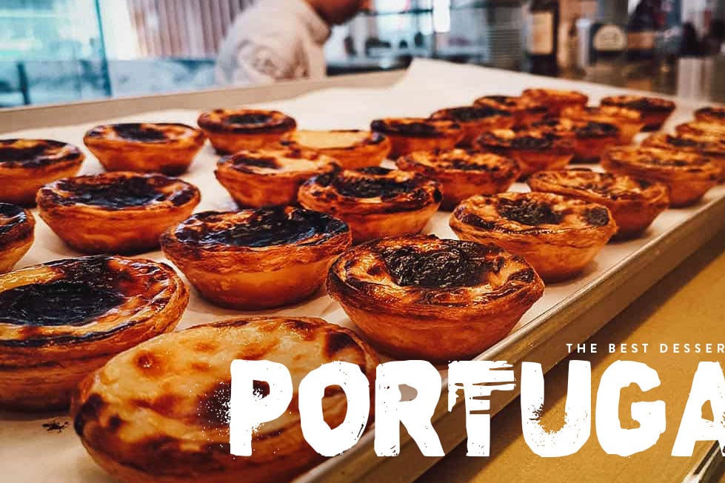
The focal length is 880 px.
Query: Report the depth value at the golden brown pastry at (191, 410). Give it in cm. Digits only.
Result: 21.4
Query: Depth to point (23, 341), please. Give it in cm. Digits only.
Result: 23.7
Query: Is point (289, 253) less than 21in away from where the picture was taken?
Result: Yes.
